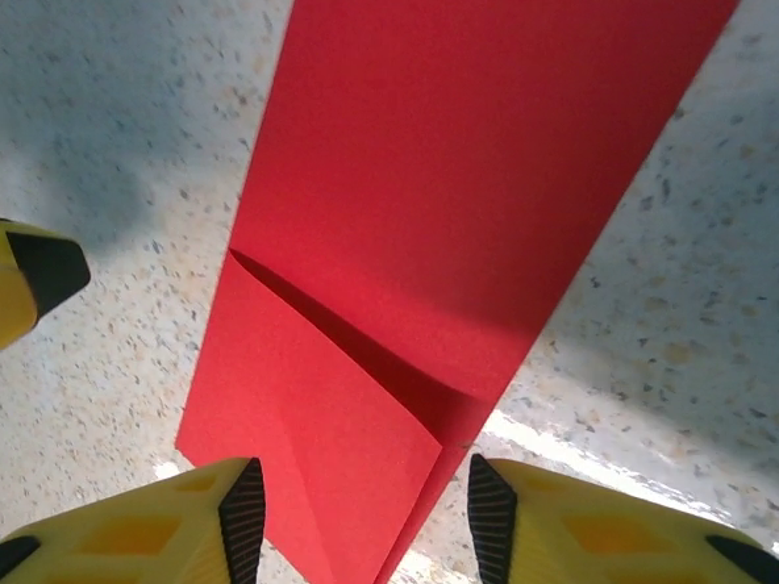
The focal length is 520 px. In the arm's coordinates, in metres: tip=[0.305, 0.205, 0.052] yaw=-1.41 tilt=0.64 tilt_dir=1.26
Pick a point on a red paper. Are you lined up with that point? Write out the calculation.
Red paper: pixel (461, 125)
Going straight down, the gripper lands at: (462, 403)
Offset right in the image ≈ 0.000 m
Offset up in the image ≈ 0.066 m
Image right, in the arm's axes = (cos(yaw), sin(yaw)) = (cos(-1.41), sin(-1.41)) = (0.160, -0.987)
Image up, in the arm's axes = (-sin(yaw), cos(yaw)) = (0.987, 0.160)
Move = offset right · image right + offset up · image up = 0.000 · (0.160, -0.987) + 0.066 · (0.987, 0.160) = (0.065, 0.011) m
Target = tip + move = (0.305, 0.205) + (0.065, 0.011) = (0.370, 0.216) m
Length of the move = √(0.065² + 0.011²) = 0.066 m
Lined up (within 0.02 m)? 0.066 ≥ 0.02, so no
